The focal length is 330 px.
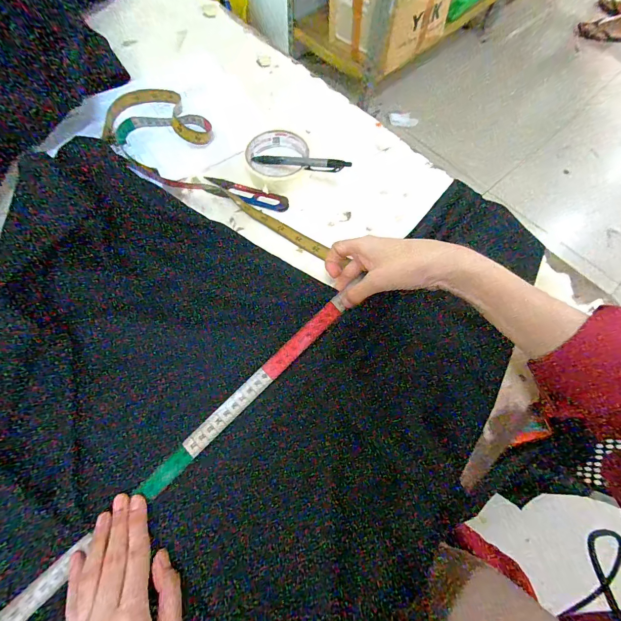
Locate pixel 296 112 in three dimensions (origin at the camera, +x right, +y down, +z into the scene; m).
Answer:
(-0.020, -0.286, 0.482)

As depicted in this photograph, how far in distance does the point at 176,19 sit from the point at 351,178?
1.447 feet

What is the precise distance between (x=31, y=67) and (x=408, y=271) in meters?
0.544

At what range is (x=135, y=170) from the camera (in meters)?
0.422

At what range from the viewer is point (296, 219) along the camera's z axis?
417mm

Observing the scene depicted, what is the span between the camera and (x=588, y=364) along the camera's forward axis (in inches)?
11.82

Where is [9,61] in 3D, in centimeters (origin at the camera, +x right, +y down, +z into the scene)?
(-37.8, -31.2, 41.7)

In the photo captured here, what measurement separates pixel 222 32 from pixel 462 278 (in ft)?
1.921

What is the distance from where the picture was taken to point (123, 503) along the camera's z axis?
291 millimetres

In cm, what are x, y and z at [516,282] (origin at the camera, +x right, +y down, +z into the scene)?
(17.1, -2.3, 27.5)

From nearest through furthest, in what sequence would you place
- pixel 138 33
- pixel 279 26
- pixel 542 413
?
pixel 542 413 → pixel 138 33 → pixel 279 26

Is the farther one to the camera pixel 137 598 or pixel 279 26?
pixel 279 26

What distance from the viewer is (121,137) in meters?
0.444

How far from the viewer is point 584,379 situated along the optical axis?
30.0cm

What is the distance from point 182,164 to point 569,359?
491mm

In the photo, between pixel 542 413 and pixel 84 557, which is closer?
pixel 84 557

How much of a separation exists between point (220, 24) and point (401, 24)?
3.319ft

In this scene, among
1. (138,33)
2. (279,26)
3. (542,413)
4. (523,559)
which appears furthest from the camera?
(279,26)

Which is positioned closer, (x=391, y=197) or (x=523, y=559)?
(x=391, y=197)

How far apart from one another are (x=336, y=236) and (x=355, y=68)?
1.350 metres

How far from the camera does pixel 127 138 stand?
1.460 ft

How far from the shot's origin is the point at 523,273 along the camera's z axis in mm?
392

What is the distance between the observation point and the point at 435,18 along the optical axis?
1.297m
